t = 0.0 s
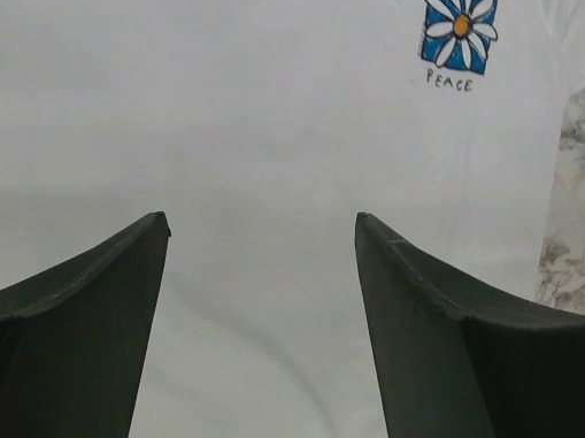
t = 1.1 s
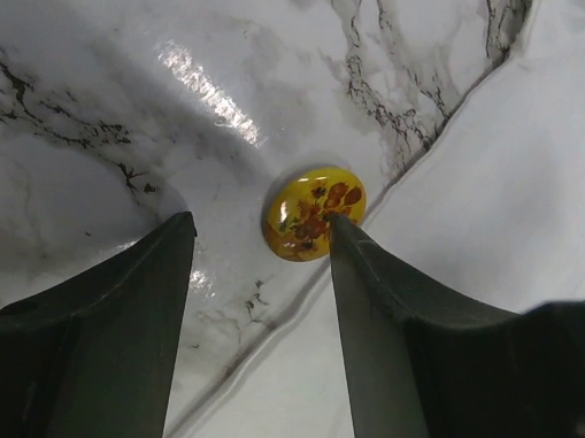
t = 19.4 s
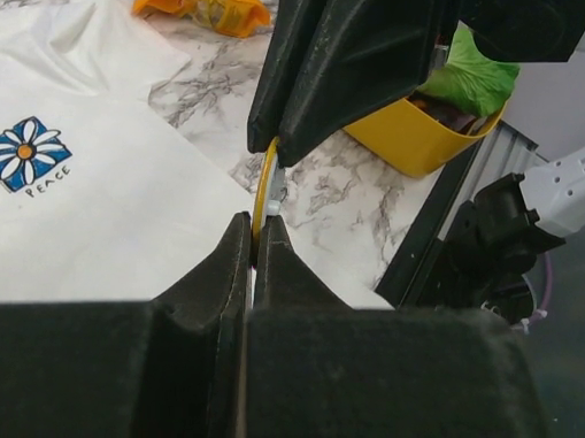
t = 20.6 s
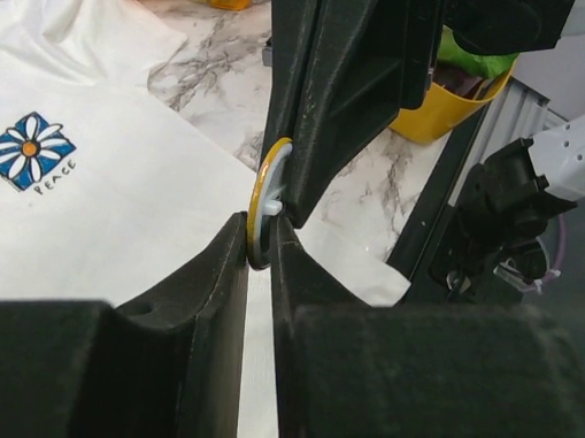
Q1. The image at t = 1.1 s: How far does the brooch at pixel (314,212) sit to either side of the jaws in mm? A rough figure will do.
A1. 20 mm right

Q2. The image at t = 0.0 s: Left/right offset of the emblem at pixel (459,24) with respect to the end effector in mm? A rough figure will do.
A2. 154 mm right

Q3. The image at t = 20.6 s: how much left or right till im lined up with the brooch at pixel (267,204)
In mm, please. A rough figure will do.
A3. 3 mm right

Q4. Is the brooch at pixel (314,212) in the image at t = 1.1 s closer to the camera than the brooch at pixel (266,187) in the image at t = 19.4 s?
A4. No

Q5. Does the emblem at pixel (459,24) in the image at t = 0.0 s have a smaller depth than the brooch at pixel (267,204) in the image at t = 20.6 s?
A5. No

